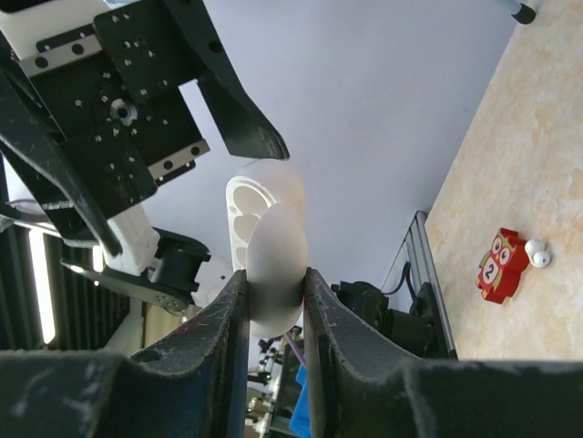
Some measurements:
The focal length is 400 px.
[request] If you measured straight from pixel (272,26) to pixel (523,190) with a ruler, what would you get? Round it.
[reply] about 46 cm
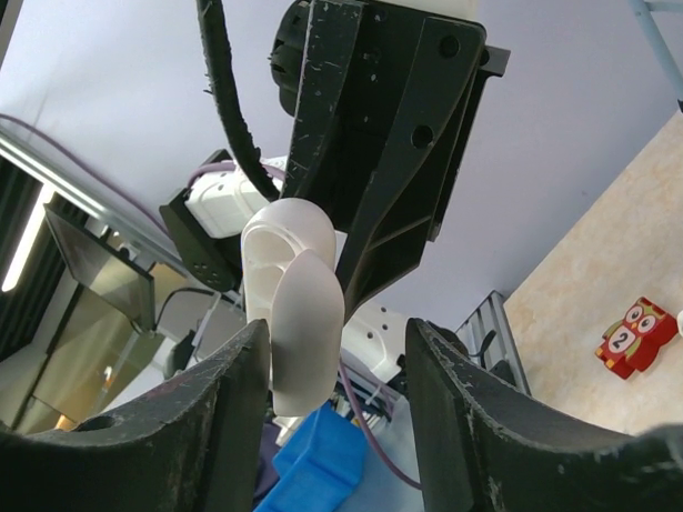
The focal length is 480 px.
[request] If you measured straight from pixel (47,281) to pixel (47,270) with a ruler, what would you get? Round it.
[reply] about 16 cm
